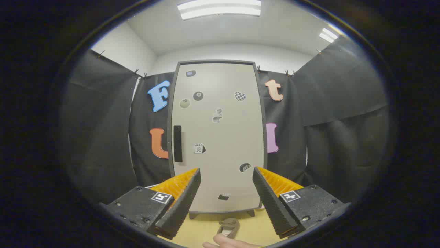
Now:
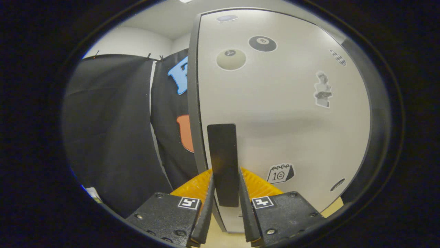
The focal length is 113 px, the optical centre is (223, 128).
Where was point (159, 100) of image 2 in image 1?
[137, 113]
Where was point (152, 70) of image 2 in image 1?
[136, 85]
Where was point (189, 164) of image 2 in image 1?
[156, 167]
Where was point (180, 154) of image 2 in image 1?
[150, 159]
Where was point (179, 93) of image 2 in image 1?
[154, 110]
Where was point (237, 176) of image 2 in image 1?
[180, 143]
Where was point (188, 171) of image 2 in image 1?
[155, 172]
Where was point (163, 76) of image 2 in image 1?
[143, 93]
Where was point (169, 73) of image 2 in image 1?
[149, 92]
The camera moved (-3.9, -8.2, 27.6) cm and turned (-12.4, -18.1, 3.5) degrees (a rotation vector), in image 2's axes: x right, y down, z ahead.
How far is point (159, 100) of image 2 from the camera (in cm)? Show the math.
Match in image 1: (137, 113)
Lens distortion: too large to triangulate
Estimated depth ≈ 89.2 cm
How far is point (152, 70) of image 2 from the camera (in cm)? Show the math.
Match in image 1: (136, 85)
Lens distortion: too large to triangulate
Estimated depth ≈ 89.8 cm
